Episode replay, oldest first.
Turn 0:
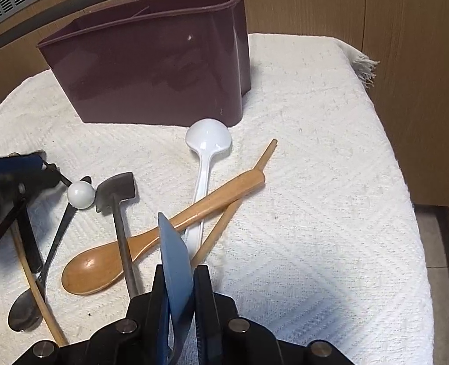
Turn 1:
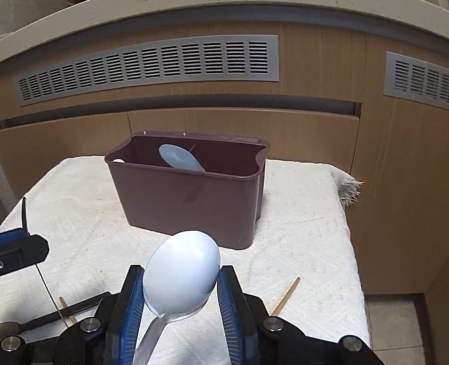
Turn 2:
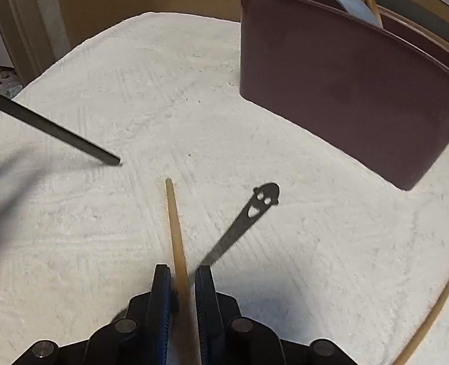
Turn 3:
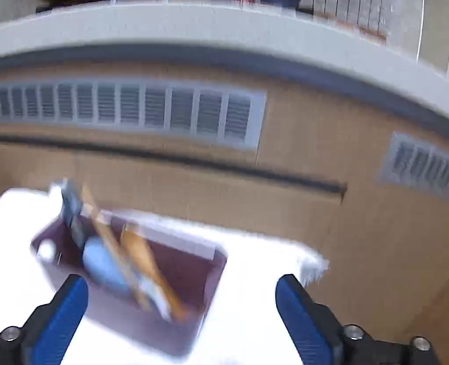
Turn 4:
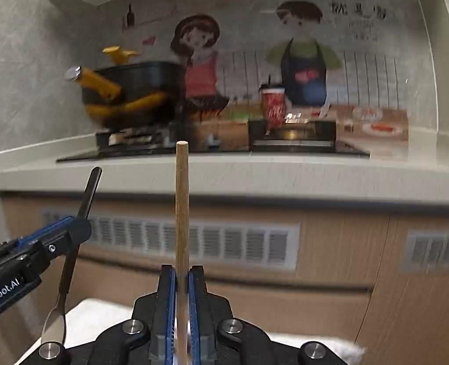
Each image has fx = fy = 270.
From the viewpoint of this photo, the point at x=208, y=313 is 84 mm away.
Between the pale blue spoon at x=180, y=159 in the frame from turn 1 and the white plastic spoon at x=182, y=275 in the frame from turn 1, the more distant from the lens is the pale blue spoon.
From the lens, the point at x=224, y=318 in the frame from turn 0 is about 80 mm away.
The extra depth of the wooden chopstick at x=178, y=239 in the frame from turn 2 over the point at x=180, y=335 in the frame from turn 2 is 33 mm.
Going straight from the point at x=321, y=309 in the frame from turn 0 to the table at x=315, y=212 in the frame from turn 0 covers 61 mm.
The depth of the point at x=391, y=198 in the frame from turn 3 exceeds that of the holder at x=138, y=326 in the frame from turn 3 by 166 mm.
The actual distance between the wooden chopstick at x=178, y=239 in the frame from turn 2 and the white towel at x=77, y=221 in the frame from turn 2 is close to 65 mm.
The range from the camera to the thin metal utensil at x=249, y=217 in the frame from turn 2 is 160 mm.
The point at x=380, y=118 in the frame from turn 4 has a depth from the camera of 821 mm.
